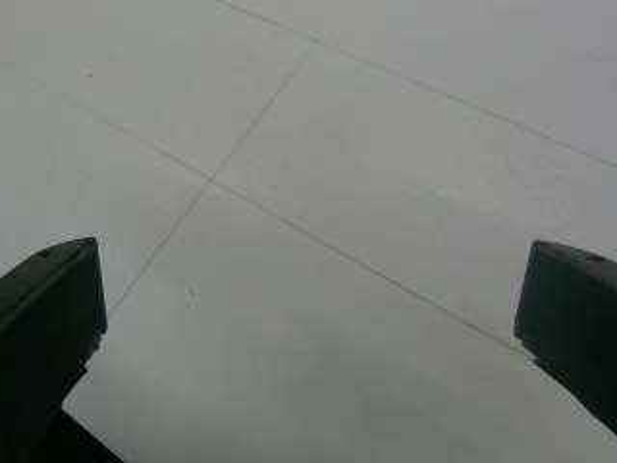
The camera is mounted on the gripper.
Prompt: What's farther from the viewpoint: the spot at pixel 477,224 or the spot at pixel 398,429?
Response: spot at pixel 477,224

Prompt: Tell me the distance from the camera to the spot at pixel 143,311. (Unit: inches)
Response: 7

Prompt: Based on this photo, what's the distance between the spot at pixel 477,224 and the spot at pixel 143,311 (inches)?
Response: 6

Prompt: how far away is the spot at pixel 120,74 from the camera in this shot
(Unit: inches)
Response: 8

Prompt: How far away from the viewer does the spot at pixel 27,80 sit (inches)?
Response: 8

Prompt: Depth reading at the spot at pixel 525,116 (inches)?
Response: 8

